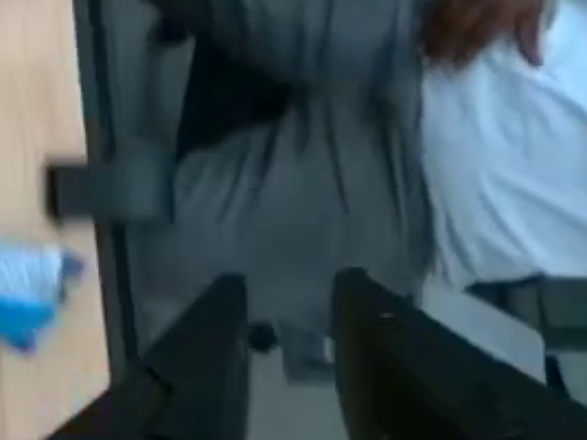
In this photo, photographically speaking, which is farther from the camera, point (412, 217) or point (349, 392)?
point (412, 217)

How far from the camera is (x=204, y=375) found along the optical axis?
72 mm

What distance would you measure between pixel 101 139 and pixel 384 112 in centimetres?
50.5

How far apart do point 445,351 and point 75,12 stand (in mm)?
267

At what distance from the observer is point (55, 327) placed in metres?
0.28

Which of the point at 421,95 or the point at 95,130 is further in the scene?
the point at 421,95

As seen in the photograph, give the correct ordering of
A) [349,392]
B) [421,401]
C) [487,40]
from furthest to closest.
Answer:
[487,40] → [349,392] → [421,401]

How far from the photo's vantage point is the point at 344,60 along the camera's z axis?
0.74m

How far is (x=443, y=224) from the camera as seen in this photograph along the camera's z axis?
772 millimetres

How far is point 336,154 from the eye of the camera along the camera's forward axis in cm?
73.8

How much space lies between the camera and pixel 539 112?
693 mm

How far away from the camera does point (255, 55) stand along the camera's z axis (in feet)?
2.38

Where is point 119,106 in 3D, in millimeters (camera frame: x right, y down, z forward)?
(-78, -51, 309)

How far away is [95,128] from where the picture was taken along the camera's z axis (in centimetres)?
29.9

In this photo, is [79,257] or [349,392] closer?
[349,392]

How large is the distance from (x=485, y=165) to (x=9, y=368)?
563mm

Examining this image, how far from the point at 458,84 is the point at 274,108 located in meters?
0.19

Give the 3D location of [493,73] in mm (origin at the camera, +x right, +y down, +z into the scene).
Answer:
(194, -144, 707)

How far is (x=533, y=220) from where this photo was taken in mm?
726

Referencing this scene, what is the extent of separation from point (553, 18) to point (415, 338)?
0.70 m

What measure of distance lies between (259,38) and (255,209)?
179 millimetres

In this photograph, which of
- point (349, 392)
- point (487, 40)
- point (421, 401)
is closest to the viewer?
point (421, 401)

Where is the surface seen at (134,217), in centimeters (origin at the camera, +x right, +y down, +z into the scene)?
(-6.9, -0.1, 30.4)
